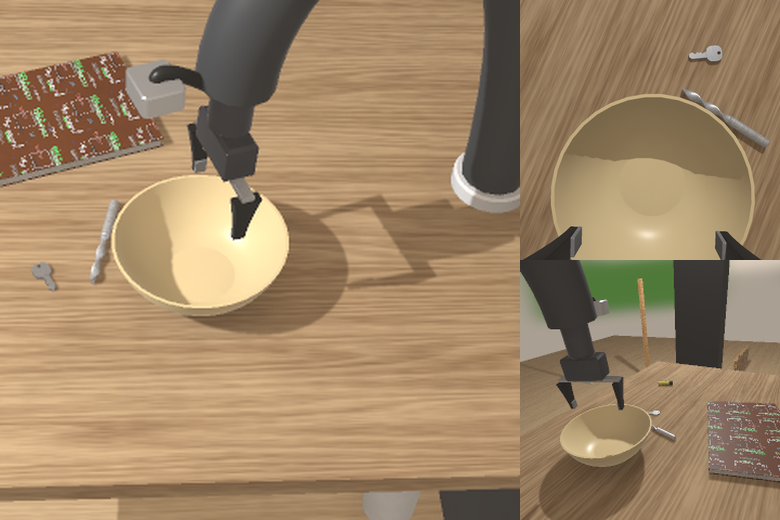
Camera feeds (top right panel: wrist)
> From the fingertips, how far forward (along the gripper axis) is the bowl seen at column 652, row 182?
10.9 cm.
